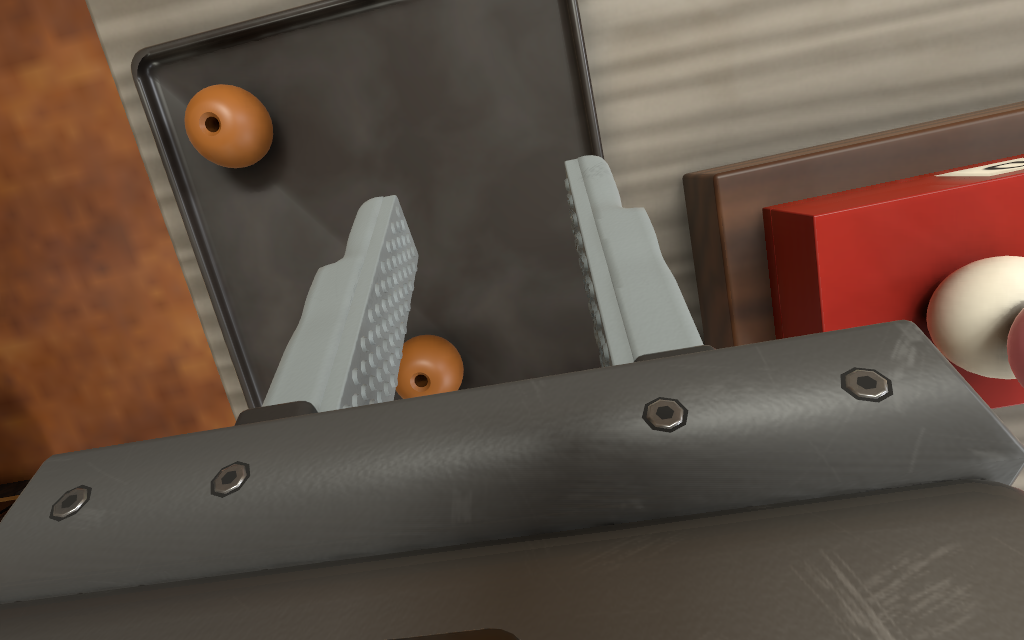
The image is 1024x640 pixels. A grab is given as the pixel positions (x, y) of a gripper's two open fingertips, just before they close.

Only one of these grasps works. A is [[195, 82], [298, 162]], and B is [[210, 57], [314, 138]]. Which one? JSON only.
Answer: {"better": "A", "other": "slips"}

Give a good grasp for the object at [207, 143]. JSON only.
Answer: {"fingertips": [[239, 192], [247, 62]]}

